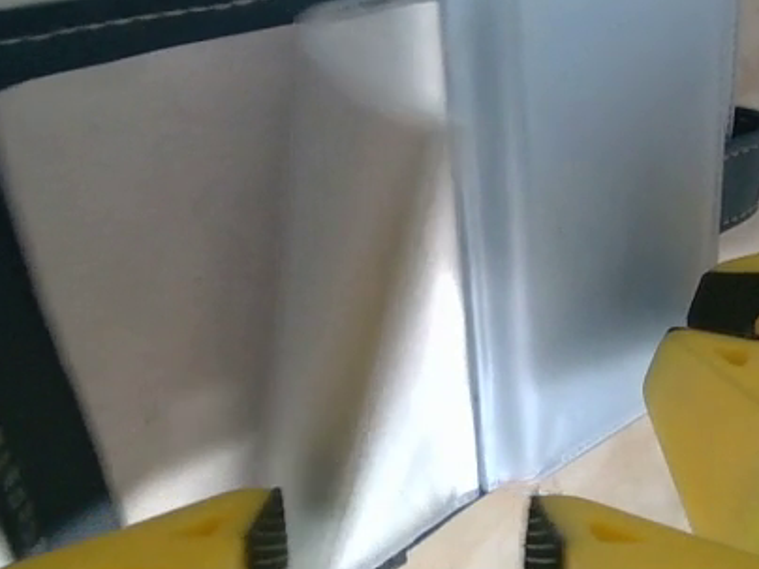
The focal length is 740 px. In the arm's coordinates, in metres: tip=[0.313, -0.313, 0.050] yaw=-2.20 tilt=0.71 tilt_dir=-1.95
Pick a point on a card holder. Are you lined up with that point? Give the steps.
Card holder: pixel (77, 168)
Going straight down, the gripper lands at: (308, 451)
Error right in the picture ~ -0.025 m
Error up in the picture ~ 0.045 m
Picture right, in the arm's axes = (cos(yaw), sin(yaw)) = (cos(-2.20), sin(-2.20)) = (-0.589, -0.808)
Picture up, in the arm's axes = (-sin(yaw), cos(yaw)) = (0.808, -0.589)
Move = error right * picture right + error up * picture up = -0.025 * (-0.589, -0.808) + 0.045 * (0.808, -0.589) = (0.051, -0.006) m
Target = tip + move = (0.313, -0.313) + (0.051, -0.006) = (0.364, -0.319) m
Distance to move = sqrt(0.051**2 + (-0.006)**2) = 0.051 m
Lined up (within 0.02 m)? 0.051 >= 0.02, so no
